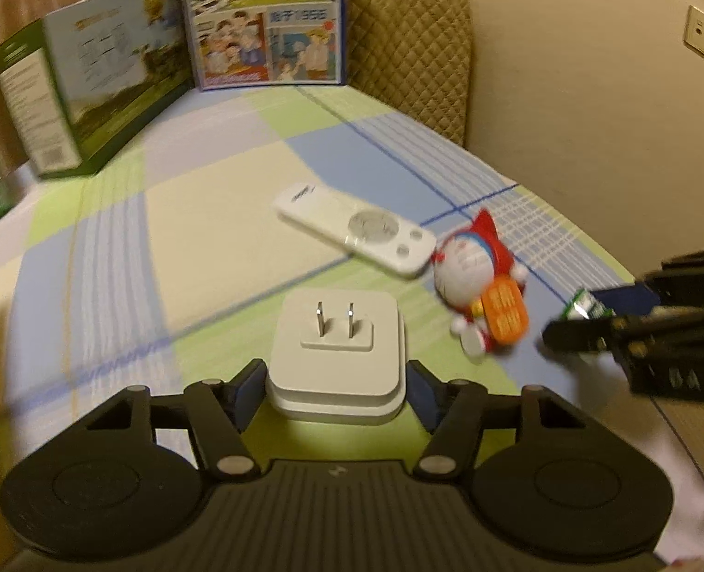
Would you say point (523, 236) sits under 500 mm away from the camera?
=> Yep
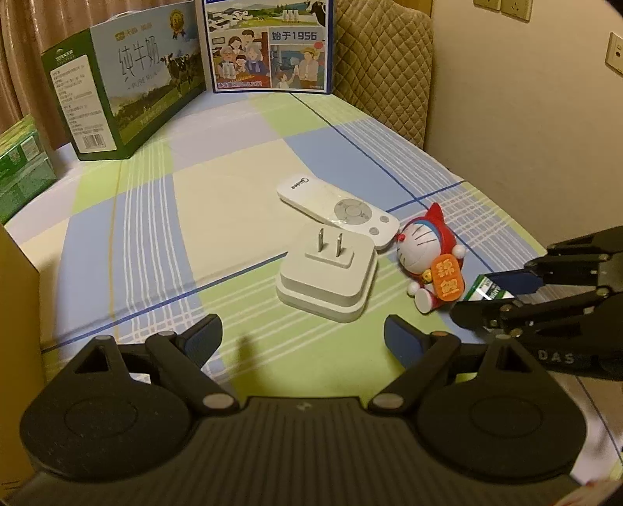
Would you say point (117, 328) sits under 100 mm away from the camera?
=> Nope
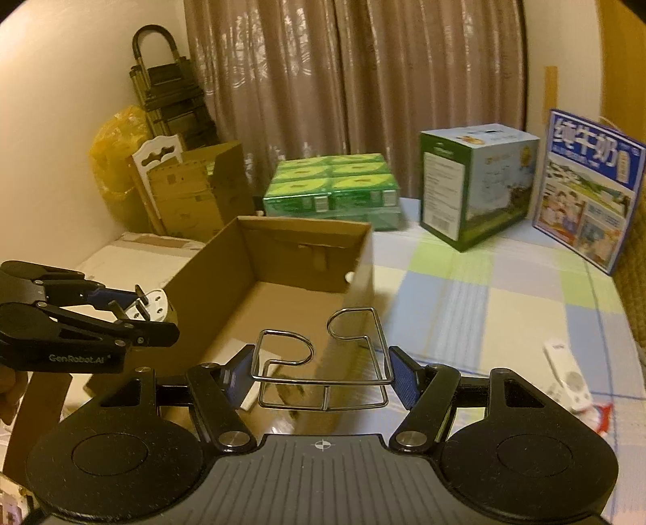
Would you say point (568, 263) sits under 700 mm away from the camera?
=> Yep
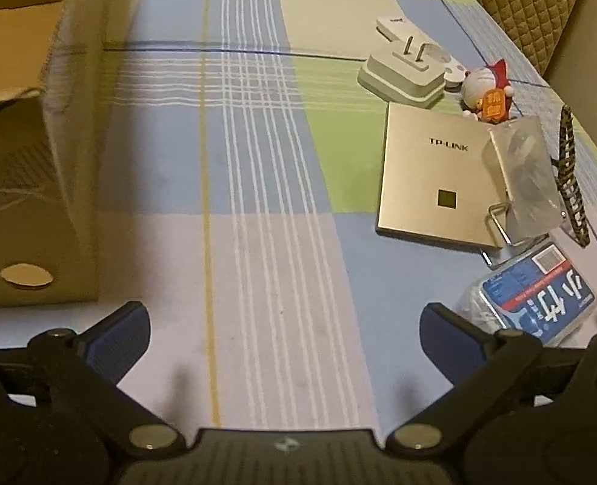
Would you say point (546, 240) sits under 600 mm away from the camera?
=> Yep
